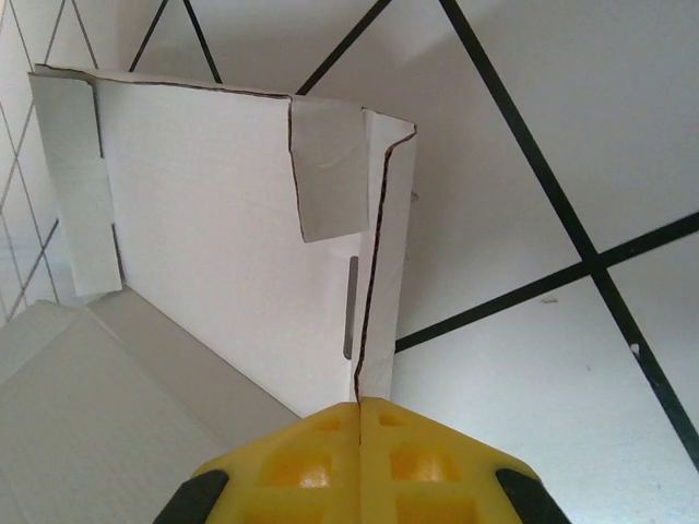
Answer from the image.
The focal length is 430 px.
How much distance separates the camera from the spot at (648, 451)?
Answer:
Around 4 in.
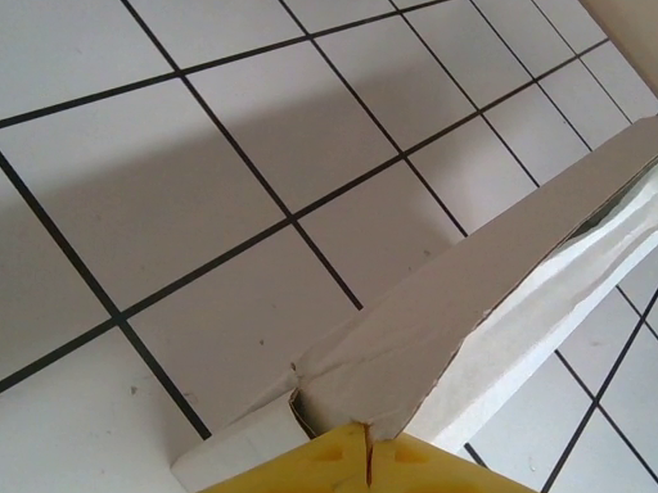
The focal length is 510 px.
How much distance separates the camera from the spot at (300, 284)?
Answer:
Around 10 in.
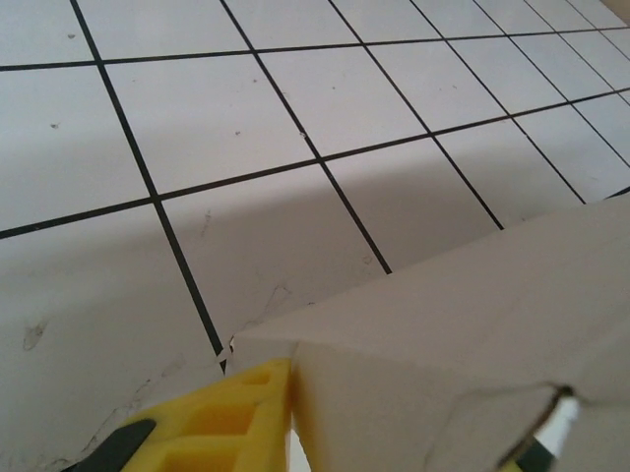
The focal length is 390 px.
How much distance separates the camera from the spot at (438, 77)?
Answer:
Around 13 in.
